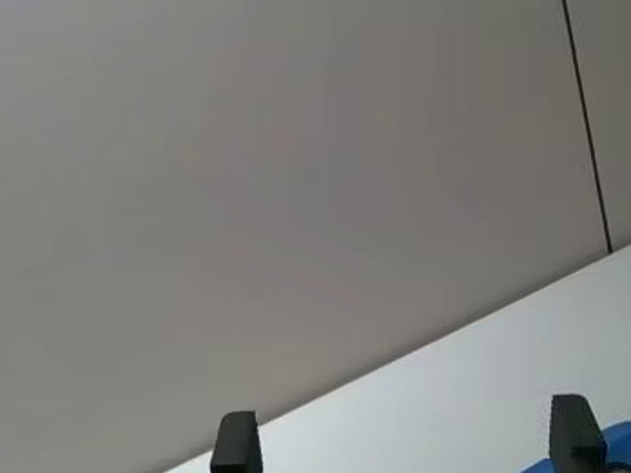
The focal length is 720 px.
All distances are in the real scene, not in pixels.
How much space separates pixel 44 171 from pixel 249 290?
0.577 ft

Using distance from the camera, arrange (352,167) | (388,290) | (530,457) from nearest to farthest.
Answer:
(530,457), (352,167), (388,290)

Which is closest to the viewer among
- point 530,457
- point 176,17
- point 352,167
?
point 530,457

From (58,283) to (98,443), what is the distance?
0.132 meters

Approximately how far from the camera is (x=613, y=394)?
496mm

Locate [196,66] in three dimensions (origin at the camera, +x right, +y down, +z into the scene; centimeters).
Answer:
(-8.5, -12.3, 51.7)

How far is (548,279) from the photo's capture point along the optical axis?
666 mm

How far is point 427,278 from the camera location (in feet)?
2.045

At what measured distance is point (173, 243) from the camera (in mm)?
546

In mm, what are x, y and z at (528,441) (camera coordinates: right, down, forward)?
(145, 139, 484)

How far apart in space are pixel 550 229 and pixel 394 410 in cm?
23.1

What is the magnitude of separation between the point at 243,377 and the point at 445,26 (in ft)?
1.077

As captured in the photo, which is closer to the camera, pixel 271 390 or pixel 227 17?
pixel 227 17

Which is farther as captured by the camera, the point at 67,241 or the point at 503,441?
the point at 67,241

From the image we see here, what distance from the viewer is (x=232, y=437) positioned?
0.180 meters

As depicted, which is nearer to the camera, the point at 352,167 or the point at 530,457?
the point at 530,457

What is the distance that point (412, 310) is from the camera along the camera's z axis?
0.627 meters

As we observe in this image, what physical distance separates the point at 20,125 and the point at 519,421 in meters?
0.400

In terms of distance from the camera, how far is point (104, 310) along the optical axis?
544 mm

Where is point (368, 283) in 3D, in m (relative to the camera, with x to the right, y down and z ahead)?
(0.046, 0.039, 0.606)

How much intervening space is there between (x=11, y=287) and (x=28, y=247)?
3.1 centimetres

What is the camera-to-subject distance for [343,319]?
23.93 inches

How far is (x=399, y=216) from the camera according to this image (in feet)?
1.965
